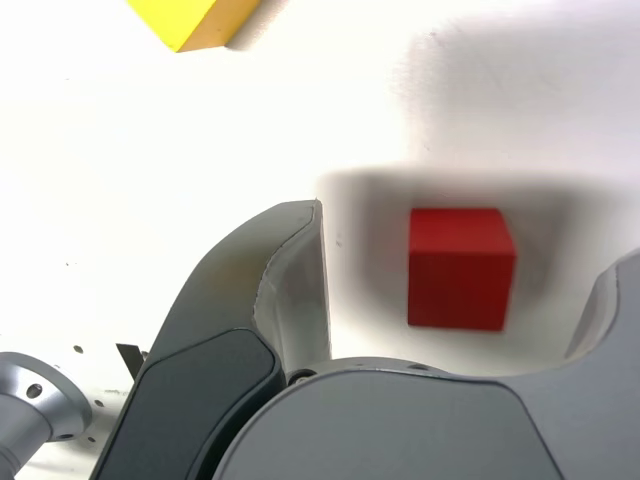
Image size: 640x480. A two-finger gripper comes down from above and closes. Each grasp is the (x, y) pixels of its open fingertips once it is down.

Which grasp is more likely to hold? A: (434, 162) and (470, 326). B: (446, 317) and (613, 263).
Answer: A

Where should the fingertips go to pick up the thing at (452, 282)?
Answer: [[384, 252], [526, 256]]

